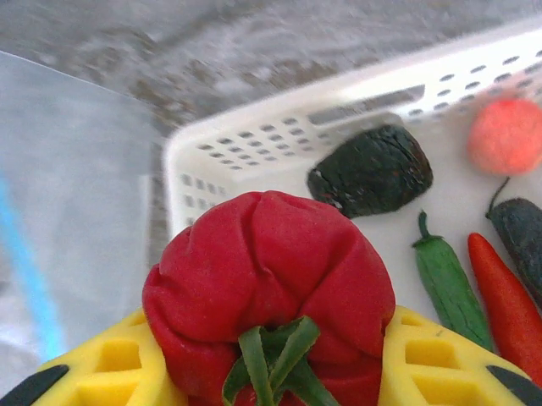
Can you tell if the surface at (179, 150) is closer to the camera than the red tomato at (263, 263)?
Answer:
No.
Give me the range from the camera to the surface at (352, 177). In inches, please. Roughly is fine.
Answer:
8in.
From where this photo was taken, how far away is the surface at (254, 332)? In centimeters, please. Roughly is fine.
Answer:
7cm.
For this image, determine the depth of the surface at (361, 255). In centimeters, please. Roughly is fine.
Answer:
7cm.
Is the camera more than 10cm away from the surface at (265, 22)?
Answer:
Yes.
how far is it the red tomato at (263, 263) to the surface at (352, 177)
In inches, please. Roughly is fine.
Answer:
6in.
